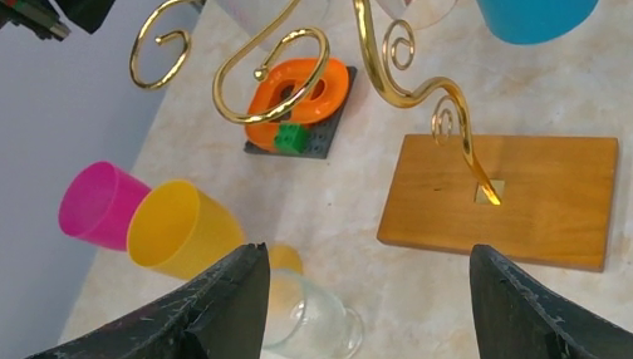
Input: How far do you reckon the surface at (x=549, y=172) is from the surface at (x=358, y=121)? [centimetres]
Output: 24.8
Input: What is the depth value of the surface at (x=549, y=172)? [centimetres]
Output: 46.9
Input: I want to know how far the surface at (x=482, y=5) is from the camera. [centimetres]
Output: 33.7
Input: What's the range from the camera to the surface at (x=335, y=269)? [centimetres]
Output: 57.2
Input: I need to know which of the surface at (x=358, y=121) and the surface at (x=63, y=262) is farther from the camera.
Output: surface at (x=63, y=262)
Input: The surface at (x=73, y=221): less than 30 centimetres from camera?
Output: no
